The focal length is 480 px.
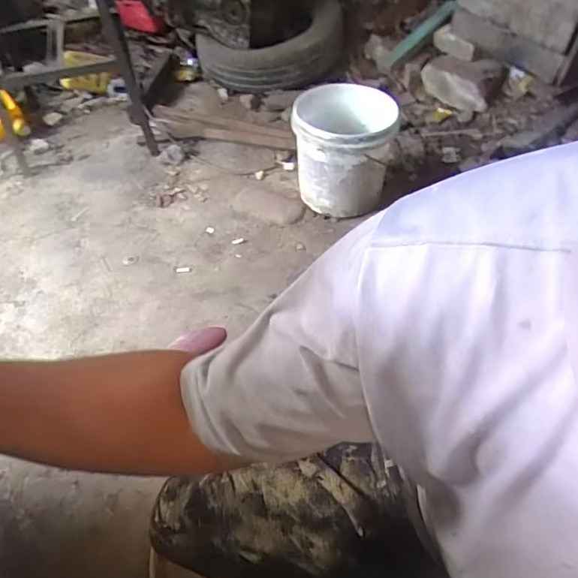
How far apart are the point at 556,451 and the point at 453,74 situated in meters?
1.56

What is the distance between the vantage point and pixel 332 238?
1.25 meters

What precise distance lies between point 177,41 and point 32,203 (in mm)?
1007

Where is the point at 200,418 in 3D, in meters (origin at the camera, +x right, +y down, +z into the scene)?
(-0.069, 0.100, 0.375)

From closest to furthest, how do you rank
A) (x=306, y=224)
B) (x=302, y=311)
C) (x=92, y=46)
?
(x=302, y=311)
(x=306, y=224)
(x=92, y=46)

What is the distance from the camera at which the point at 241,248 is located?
1.23 metres

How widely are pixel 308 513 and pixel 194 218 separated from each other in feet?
2.98

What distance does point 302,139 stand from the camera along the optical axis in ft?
3.76

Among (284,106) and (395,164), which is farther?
(284,106)

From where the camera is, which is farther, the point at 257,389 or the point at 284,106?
the point at 284,106

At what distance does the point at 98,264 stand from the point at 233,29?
2.923 ft

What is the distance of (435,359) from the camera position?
25.1 cm

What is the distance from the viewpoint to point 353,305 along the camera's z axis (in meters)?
0.27

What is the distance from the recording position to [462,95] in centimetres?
152.0

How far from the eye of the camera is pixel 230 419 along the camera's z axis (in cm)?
35.3

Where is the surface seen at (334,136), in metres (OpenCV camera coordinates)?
(0.103, -0.344, 1.098)

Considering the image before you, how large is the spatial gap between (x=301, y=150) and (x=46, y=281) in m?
0.70

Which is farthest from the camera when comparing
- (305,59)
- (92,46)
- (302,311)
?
(92,46)

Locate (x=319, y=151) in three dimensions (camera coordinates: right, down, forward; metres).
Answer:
(0.072, -0.324, 1.142)

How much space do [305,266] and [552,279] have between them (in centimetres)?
99.3

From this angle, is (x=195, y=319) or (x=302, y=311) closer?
(x=302, y=311)

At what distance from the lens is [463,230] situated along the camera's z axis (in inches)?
9.22

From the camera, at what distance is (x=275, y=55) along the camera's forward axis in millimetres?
1540
